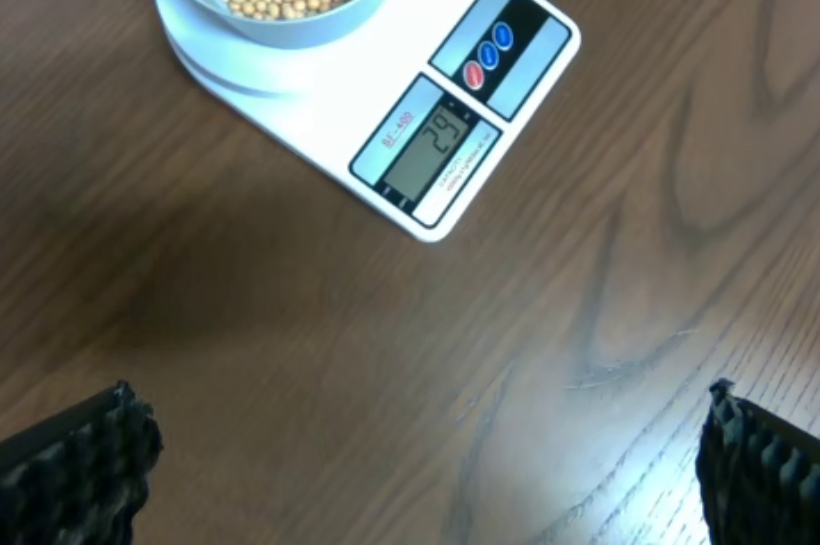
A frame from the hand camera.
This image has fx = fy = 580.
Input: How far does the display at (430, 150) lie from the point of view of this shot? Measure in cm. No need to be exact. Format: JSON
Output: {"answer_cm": 31}
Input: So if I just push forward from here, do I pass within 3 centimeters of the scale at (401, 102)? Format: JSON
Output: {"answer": true}
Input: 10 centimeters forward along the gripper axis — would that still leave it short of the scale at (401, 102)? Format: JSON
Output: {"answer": true}
